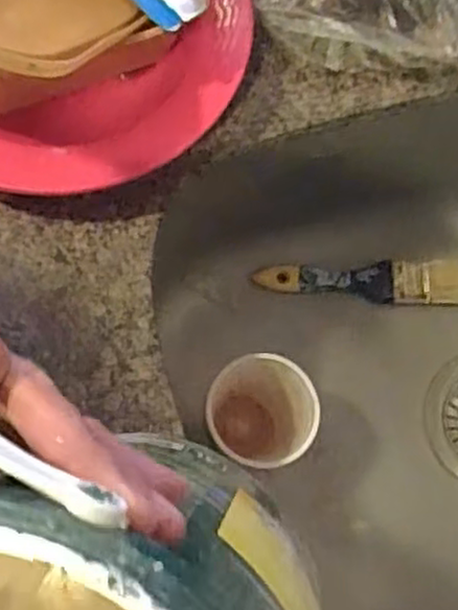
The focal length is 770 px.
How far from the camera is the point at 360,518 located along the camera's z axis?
613 mm

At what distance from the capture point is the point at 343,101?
1.548ft

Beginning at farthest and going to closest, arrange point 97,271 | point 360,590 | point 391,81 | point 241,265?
point 241,265 → point 360,590 → point 391,81 → point 97,271

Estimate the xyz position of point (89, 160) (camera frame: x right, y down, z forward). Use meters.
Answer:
(-0.075, -0.078, 0.407)

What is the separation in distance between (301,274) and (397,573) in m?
0.245

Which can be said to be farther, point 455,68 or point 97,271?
point 455,68

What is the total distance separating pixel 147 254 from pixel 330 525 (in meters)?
0.292

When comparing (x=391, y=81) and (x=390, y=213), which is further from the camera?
(x=390, y=213)

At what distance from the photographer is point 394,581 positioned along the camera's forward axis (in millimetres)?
599

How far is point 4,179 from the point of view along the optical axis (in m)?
0.394

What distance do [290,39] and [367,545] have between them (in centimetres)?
38.1

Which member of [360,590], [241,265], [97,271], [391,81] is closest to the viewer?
[97,271]

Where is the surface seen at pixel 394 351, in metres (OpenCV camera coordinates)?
(0.137, 0.038, 0.653)

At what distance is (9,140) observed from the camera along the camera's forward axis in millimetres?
415

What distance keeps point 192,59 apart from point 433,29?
149 millimetres

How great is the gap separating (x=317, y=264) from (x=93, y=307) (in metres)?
0.294

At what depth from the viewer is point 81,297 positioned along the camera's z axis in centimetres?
41.5

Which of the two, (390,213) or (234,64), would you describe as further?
(390,213)

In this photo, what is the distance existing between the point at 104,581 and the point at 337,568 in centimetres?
47.7

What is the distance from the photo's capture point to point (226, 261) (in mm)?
643

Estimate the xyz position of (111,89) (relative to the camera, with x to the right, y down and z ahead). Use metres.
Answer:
(-0.070, -0.129, 0.449)

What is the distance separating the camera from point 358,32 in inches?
18.07

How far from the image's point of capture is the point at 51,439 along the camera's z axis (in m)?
0.186
